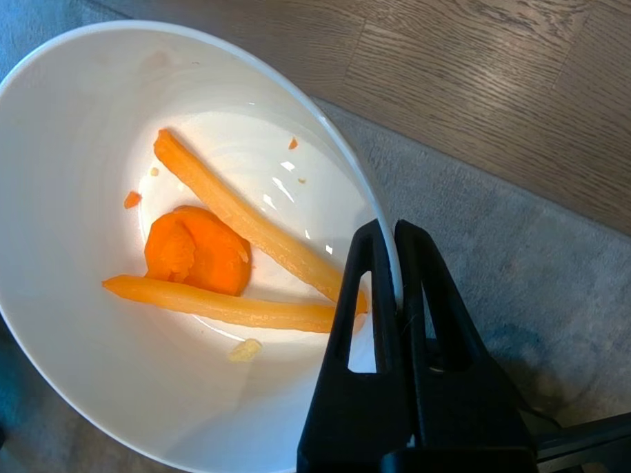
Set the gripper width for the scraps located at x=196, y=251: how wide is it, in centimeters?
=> 3.5
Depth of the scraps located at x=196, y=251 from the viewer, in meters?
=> 0.146
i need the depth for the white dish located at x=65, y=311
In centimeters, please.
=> 13.8
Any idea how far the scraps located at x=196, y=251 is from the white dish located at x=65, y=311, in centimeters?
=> 4.3
